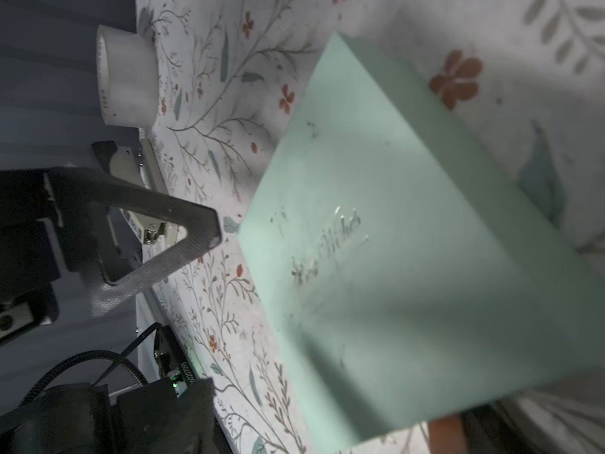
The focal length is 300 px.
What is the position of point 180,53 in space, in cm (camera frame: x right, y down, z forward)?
(-10.9, -14.7, 28.8)

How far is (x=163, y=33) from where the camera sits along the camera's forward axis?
325mm

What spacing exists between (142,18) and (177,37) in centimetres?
13.9

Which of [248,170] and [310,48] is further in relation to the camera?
[248,170]

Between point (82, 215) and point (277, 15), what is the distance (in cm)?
13.1

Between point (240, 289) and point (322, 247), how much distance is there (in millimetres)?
147

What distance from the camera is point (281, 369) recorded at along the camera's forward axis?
0.19 meters

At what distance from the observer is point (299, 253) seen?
10.6cm

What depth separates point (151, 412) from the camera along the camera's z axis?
32.0 centimetres

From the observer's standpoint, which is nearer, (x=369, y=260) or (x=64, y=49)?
(x=369, y=260)

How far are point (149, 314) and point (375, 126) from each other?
0.53 m

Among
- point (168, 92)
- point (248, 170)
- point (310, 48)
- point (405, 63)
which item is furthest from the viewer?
point (168, 92)

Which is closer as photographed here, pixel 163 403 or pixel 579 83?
pixel 579 83

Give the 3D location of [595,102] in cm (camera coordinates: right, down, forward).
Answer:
(6.9, -2.7, 6.4)

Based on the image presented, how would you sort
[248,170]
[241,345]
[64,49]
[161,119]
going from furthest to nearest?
[64,49], [161,119], [241,345], [248,170]

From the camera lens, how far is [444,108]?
3.61 inches

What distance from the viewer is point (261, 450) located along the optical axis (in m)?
0.22

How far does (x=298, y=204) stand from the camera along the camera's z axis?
4.12 inches

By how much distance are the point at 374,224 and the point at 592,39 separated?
0.07 m

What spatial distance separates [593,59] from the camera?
6.4cm

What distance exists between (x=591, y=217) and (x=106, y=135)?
58.5 cm

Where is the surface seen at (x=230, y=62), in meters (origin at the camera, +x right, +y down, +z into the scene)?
(-0.048, -0.104, 0.211)

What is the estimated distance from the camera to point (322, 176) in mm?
93
